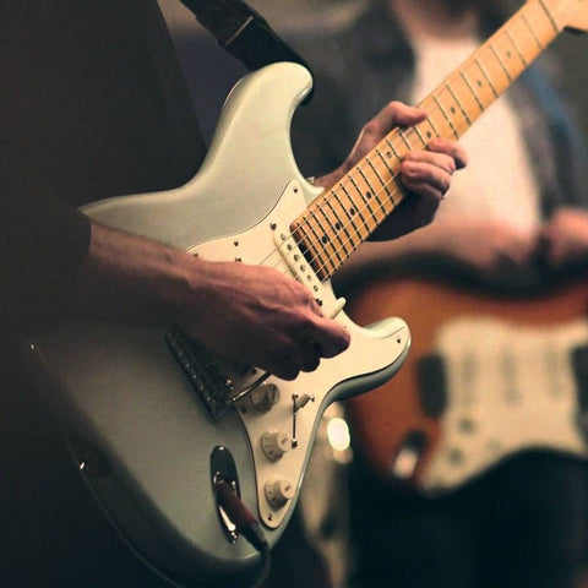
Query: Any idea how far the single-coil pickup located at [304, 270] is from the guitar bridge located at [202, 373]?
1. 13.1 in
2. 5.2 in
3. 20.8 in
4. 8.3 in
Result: 2.
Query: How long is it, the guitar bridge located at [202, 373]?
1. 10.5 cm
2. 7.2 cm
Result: 2.
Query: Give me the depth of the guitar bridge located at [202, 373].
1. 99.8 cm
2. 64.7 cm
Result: 1.
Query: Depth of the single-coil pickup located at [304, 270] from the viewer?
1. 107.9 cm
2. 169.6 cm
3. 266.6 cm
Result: 1.
